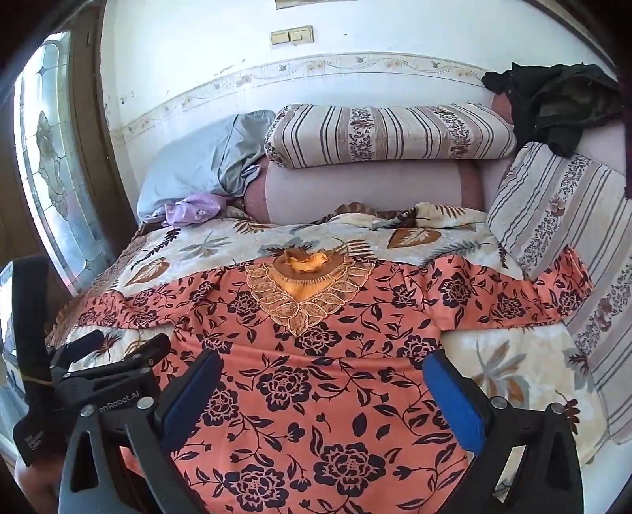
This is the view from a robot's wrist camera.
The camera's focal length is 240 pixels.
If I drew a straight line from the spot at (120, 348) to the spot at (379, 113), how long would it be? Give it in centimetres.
About 85.5 cm apart.
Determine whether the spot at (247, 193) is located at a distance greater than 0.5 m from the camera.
Yes.
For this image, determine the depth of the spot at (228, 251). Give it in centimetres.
That's 60.8 cm.
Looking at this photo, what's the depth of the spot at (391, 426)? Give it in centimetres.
I'd estimate 23.9 cm.
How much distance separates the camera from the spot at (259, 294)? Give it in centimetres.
Close to 46.1 cm.
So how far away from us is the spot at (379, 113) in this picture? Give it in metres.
0.550 m.
